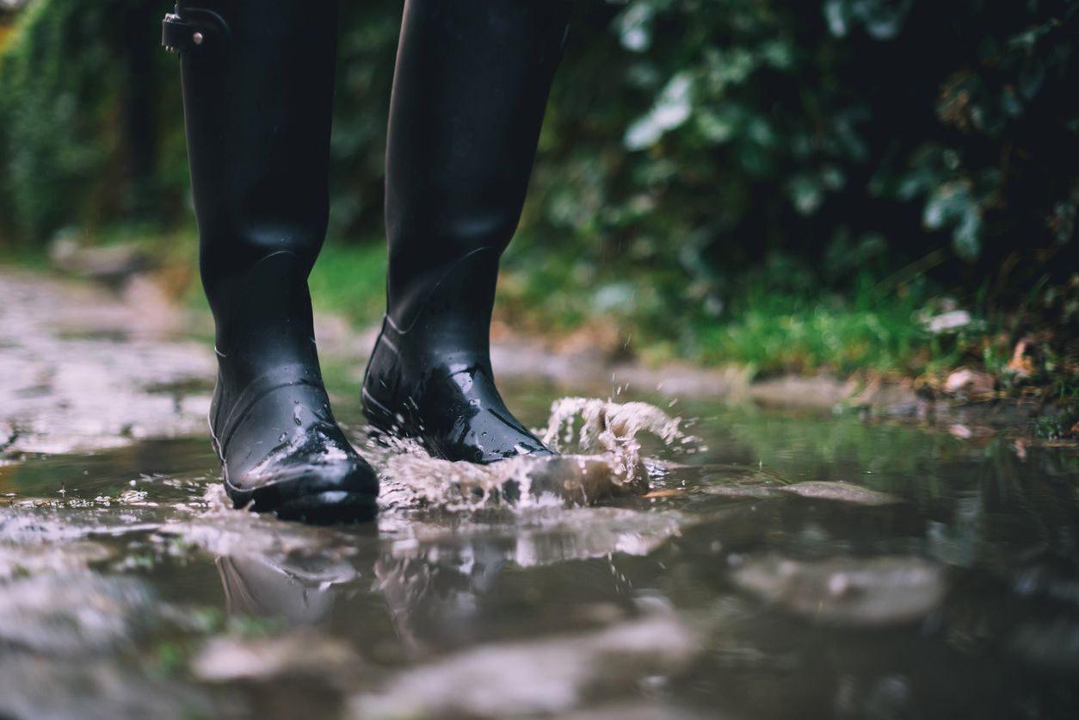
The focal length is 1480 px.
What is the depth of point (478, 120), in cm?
124.4
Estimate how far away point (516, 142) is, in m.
1.274
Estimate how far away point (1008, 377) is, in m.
1.555
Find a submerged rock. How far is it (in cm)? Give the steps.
Location: (845, 587)
Endpoints: (730, 576), (942, 593)
Apparent size = sqrt((942 - 730)**2 + (593 - 576)**2) = 213 px
Actual size ~ 12.7 cm
Distance = focal length * actual size / apparent size = 1480 * 12.7 / 213 = 88.2 cm
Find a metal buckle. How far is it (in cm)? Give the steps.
Location: (194, 31)
Endpoints: (161, 33), (228, 30)
Apparent size = sqrt((228 - 161)**2 + (33 - 30)**2) = 67 px
Actual size ~ 5.2 cm
Distance = focal length * actual size / apparent size = 1480 * 5.2 / 67 = 114.9 cm
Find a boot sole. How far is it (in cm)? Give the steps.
Location: (304, 503)
Endpoints: (224, 484), (374, 516)
Apparent size = sqrt((374 - 224)**2 + (516 - 484)**2) = 153 px
Actual size ~ 11.1 cm
Distance = focal length * actual size / apparent size = 1480 * 11.1 / 153 = 107.4 cm
